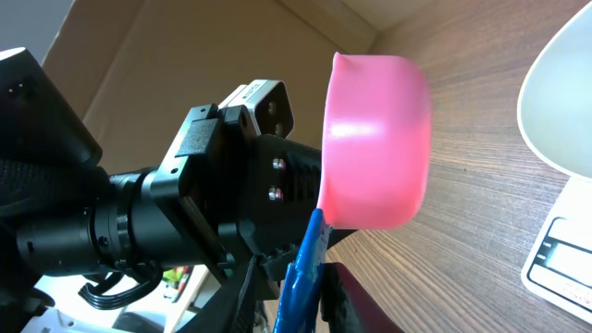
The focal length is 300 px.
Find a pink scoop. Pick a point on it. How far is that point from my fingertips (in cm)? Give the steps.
Where the fingertips would meet: pixel (292, 276), depth ~ 9.5 cm
Pink scoop: pixel (376, 125), depth ~ 10.0 cm
Ahead = object depth - fingertip depth = 10.0 - 9.5 = 0.5 cm
Right of the fingertips ~ 2.8 cm
Down from the fingertips ~ -4.8 cm
Straight-line distance = sqrt(ahead**2 + right**2 + down**2) = sqrt(0.5**2 + 2.8**2 + (-4.8)**2) = 5.6 cm
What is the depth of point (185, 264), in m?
0.16
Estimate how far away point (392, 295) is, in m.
0.37
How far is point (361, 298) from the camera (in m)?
0.07
